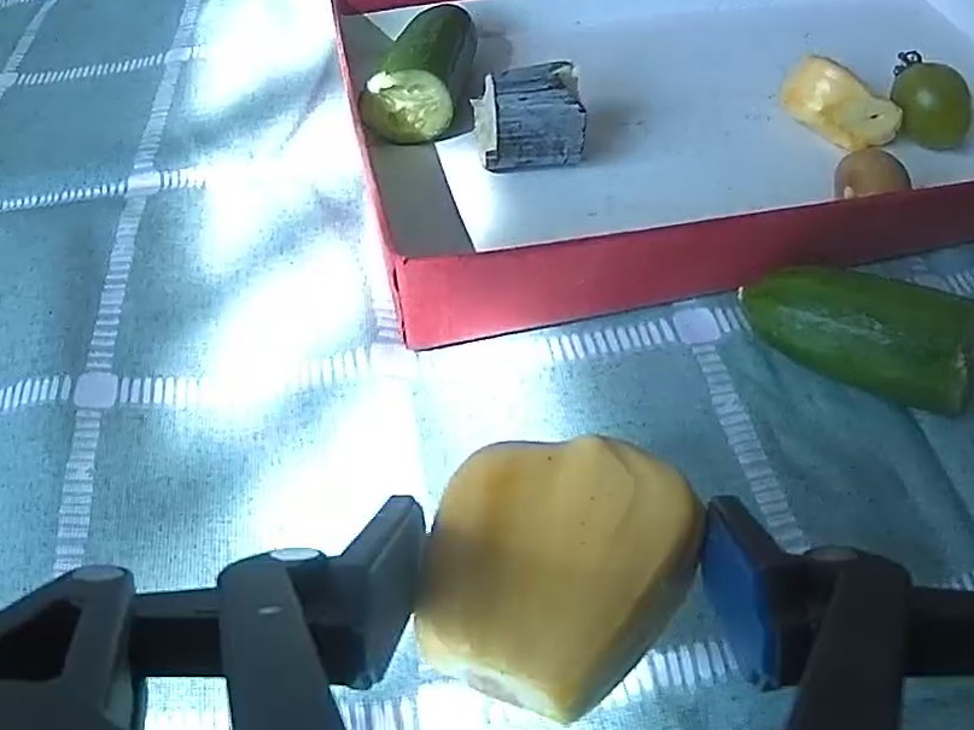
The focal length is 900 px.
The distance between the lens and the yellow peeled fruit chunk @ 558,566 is 13.4 centimeters.
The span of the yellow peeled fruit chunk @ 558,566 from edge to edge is 4.1 centimeters.
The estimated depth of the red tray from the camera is 31.5 centimeters.
